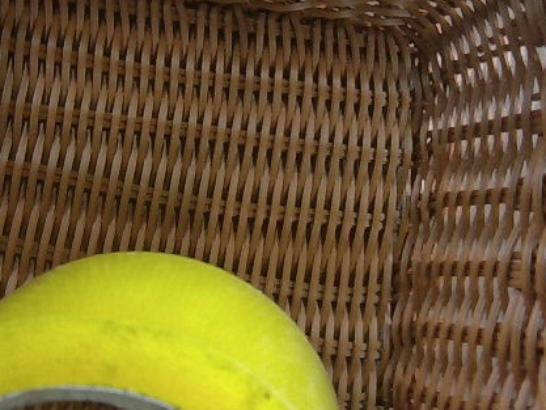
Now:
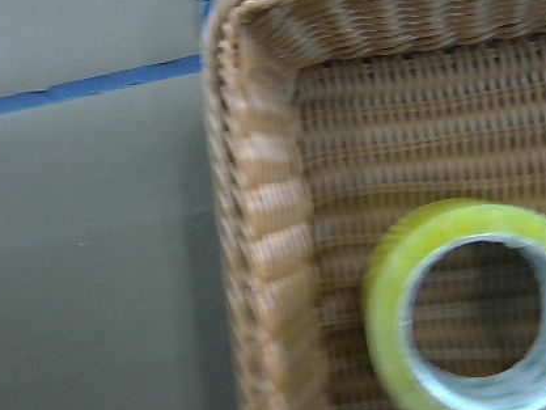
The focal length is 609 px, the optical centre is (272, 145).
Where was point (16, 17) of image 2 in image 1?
out of view
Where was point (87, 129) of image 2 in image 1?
out of view
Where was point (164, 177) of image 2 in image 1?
out of view
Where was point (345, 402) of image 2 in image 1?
out of view
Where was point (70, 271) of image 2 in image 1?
out of view
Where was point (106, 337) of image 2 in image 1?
out of view
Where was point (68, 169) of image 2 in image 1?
out of view
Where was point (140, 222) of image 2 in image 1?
out of view
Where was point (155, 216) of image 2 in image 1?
out of view
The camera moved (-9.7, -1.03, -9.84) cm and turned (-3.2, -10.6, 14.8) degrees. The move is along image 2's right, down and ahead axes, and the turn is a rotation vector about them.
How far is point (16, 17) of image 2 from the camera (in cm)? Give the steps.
Same point in image 1: out of view, so can't triangulate
Depth ≈ 35.4 cm
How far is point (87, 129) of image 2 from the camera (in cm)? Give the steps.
Same point in image 1: out of view, so can't triangulate
Depth ≈ 34.8 cm
